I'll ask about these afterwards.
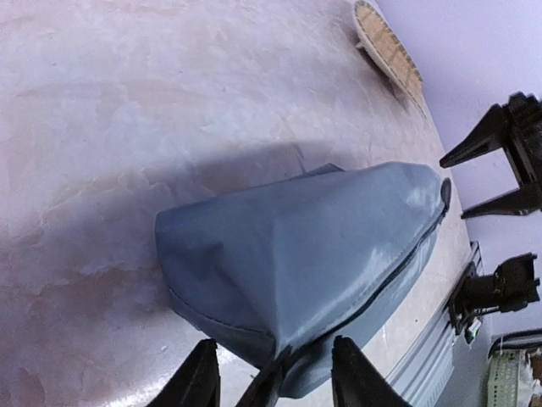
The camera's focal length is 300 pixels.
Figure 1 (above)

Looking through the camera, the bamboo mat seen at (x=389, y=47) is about 0.47 m away.
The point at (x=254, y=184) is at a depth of 0.21 m.
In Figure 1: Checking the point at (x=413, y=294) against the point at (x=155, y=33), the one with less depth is the point at (x=155, y=33).
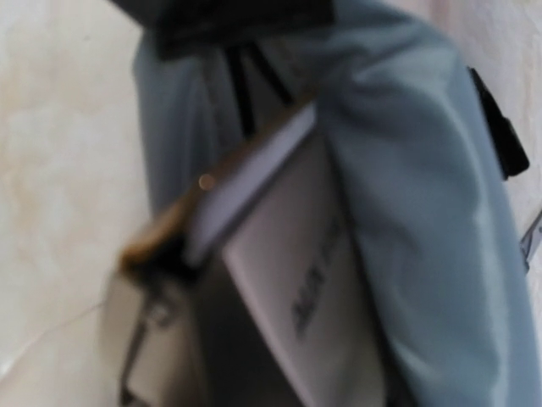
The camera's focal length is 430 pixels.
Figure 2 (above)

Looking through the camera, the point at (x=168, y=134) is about 0.11 m away.
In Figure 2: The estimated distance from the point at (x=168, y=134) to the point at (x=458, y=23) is 0.15 m.
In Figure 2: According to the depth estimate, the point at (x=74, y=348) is 0.10 m from the camera.
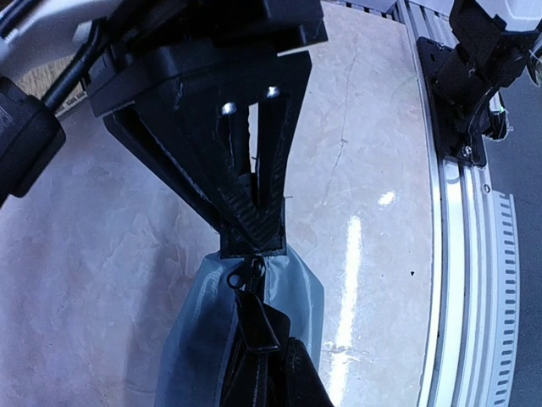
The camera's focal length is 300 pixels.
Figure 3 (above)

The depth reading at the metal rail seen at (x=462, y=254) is 0.25 m.
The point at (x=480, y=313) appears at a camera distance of 0.23 m.
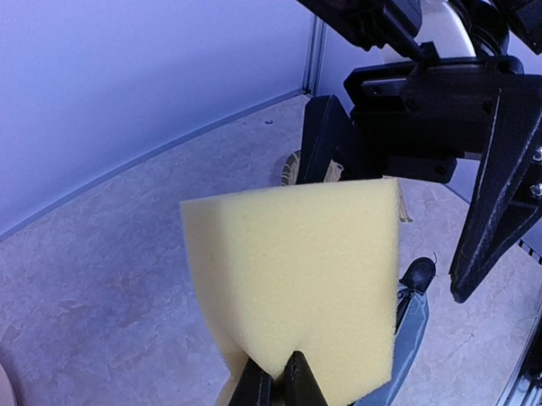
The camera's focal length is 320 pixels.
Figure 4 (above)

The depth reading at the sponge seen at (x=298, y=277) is 0.08 m.
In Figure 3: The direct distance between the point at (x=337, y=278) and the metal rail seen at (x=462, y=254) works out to 0.13 m.
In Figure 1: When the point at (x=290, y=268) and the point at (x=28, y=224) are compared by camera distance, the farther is the point at (x=28, y=224).
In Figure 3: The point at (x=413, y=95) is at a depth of 0.31 m.
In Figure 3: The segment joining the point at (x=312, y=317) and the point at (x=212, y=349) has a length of 0.05 m.
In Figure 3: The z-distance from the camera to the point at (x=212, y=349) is 0.13 m.
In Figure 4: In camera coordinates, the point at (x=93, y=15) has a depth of 0.38 m.
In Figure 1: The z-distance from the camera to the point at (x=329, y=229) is 0.11 m.
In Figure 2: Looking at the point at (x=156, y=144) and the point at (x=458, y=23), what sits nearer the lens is the point at (x=156, y=144).
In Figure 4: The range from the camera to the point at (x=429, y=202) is 0.54 m.
